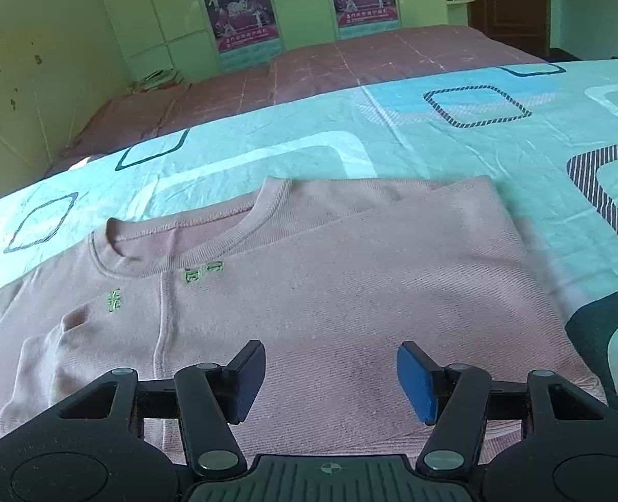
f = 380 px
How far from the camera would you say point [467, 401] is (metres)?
0.074 metres
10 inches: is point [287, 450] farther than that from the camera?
No
